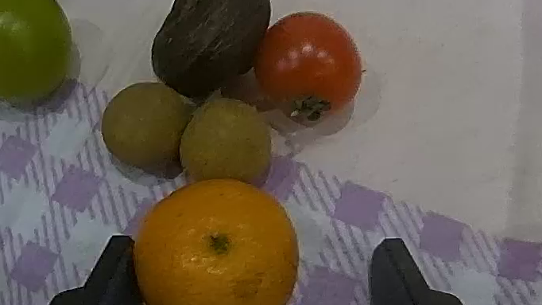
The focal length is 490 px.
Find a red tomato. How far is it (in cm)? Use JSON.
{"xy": [307, 62], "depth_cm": 12.7}
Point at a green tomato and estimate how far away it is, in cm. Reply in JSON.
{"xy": [15, 42], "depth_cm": 12.8}
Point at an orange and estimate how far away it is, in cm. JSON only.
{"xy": [215, 259], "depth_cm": 9.8}
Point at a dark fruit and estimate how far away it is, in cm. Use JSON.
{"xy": [211, 40], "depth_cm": 12.5}
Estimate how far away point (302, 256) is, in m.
0.125
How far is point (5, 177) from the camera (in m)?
0.135
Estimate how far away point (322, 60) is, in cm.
12.7
